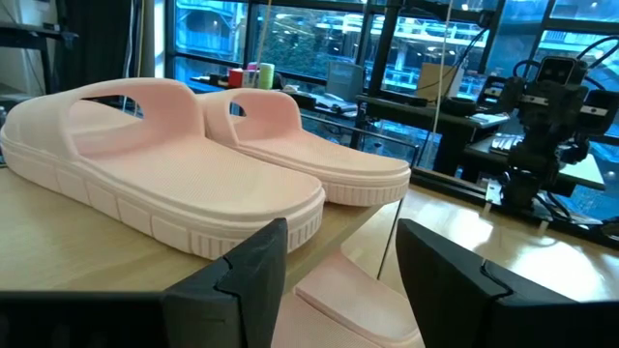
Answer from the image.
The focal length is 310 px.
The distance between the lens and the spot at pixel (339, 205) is 22.6 cm.
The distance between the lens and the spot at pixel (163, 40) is 414.2 cm.
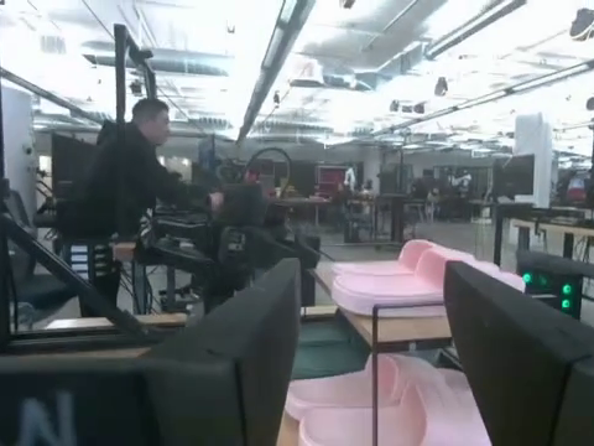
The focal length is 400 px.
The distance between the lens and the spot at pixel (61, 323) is 86.3 cm.
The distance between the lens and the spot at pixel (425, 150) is 513.9 cm.
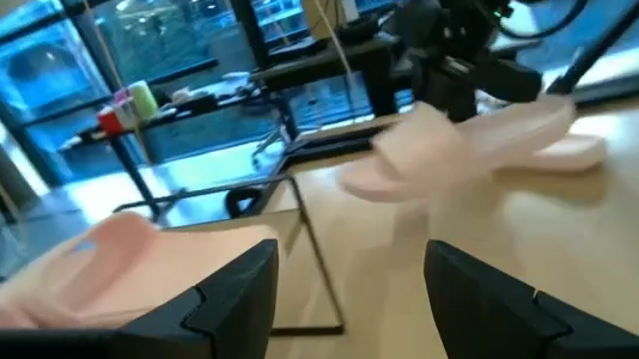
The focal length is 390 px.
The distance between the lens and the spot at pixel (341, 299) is 43.7 cm.
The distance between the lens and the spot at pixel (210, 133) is 360.0 cm.
